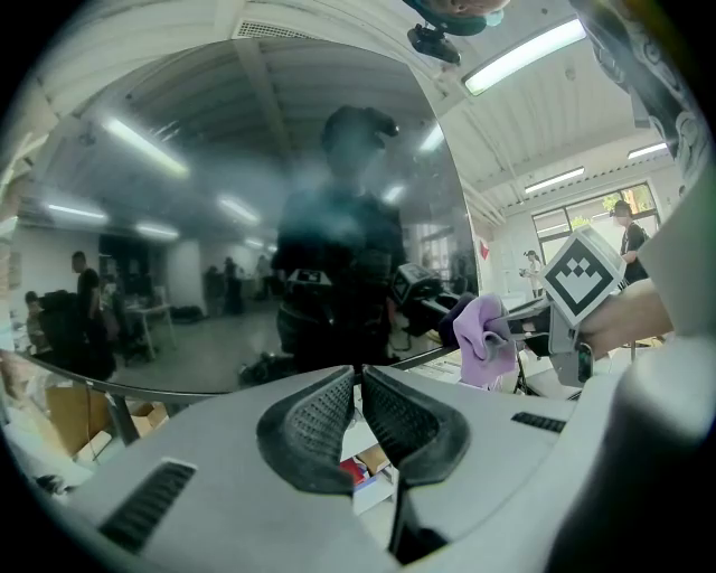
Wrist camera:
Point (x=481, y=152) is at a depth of 69.6 in.
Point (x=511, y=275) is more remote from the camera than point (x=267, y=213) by 103.7 in.
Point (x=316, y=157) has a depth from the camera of 6.9 in.
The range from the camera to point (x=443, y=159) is 9.5 in.
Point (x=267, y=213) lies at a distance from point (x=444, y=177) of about 10.8 in.
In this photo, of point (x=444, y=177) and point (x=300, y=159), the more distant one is point (x=444, y=177).
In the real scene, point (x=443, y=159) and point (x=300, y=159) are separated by 9.6 in, point to point.
